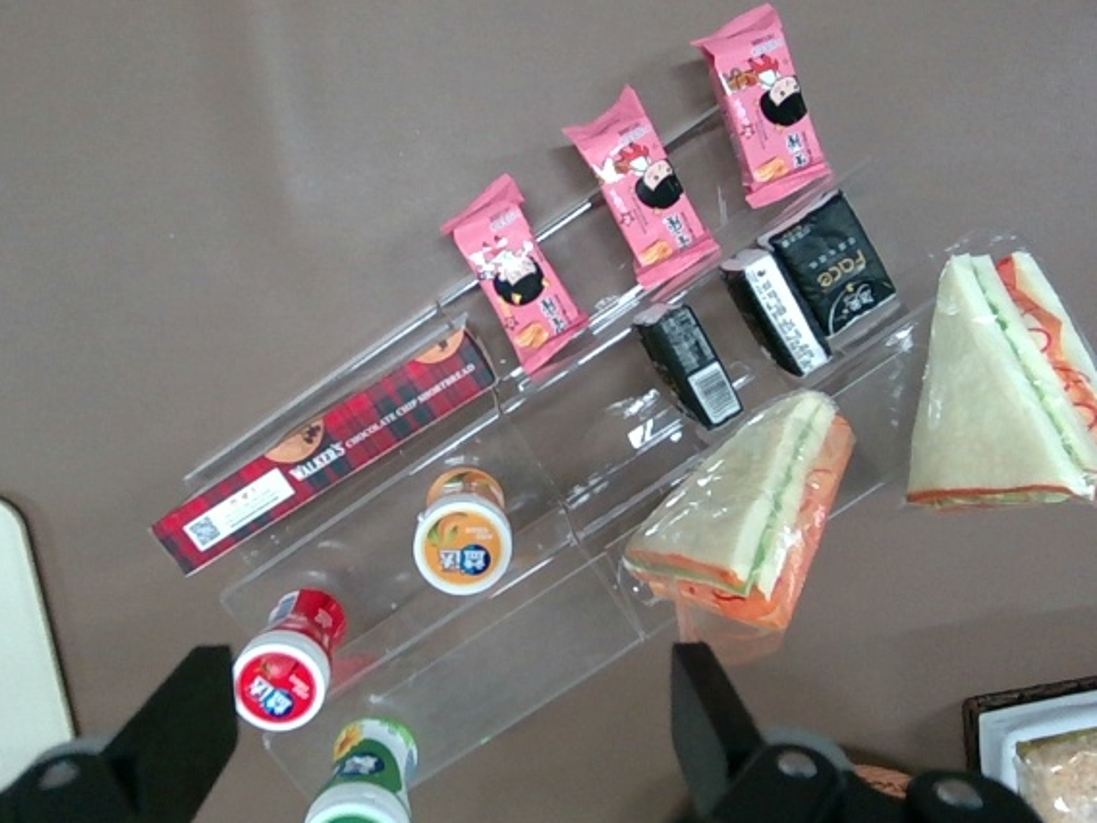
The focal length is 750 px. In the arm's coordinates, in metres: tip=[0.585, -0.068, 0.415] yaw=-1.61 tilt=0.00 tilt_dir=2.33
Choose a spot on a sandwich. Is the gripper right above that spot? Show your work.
Sandwich: at (1007, 393)
Spot straight below the gripper: (498, 393)
Offset right in the picture: about 0.251 m
Offset up in the picture: about 0.023 m
Picture right, in the arm's axes = (cos(yaw), sin(yaw)) = (cos(-1.61), sin(-1.61)) = (-0.039, -0.999)
Picture up, in the arm's axes = (-sin(yaw), cos(yaw)) = (0.999, -0.039)
Move = offset right * picture right + offset up * picture up = 0.251 * (-0.039, -0.999) + 0.023 * (0.999, -0.039) = (0.013, -0.252) m
Goal = tip + move = (0.585, -0.068) + (0.013, -0.252) = (0.598, -0.320) m
Length of the move = sqrt(0.013^2 + (-0.252)^2) = 0.252 m
Lined up (within 0.02 m)? 0.252 >= 0.02, so no
